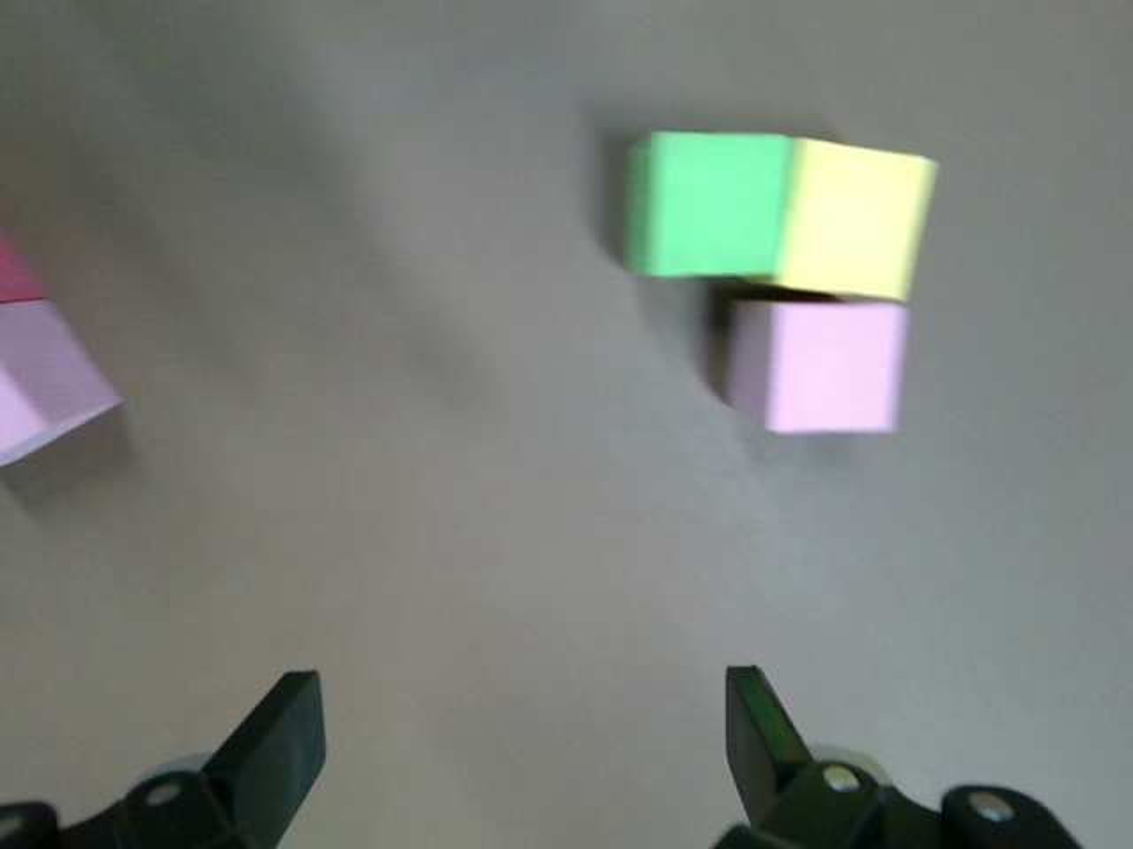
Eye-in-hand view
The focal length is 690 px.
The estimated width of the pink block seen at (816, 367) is 8.2 centimetres.
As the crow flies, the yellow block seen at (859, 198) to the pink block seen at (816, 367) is 7.6 centimetres.
